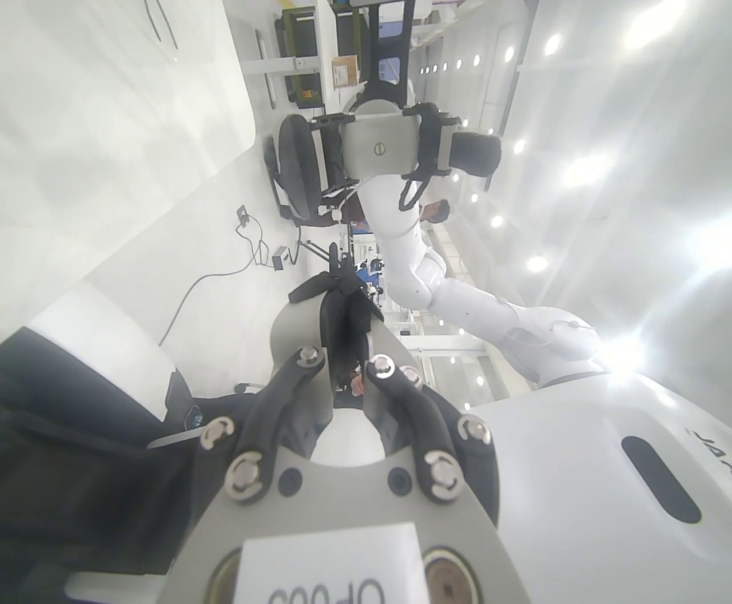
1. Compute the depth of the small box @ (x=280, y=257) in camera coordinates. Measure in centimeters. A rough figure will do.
Around 221 cm.
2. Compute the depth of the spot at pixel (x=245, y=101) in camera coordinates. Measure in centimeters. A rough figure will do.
Around 43 cm.
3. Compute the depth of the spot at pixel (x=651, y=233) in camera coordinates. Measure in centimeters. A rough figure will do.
Around 311 cm.
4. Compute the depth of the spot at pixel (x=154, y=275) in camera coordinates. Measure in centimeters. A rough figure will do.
Around 104 cm.
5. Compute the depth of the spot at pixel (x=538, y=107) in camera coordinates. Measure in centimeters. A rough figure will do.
Around 421 cm.
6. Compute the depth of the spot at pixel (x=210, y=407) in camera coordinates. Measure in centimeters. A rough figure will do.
Around 80 cm.
